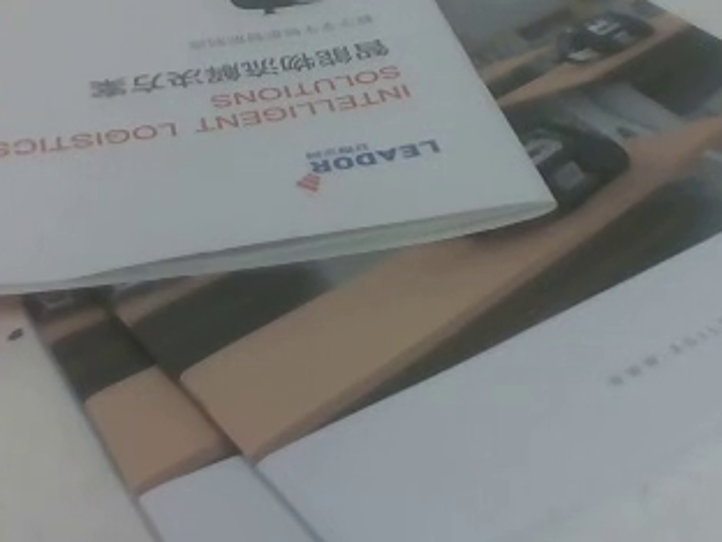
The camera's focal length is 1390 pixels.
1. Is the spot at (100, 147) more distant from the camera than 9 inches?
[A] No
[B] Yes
B
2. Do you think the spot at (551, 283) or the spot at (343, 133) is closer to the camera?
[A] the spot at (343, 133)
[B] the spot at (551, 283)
B
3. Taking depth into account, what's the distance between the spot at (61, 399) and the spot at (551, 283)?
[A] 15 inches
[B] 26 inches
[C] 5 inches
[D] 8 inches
C
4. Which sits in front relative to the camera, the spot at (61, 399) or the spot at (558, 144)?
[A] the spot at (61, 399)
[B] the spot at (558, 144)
A
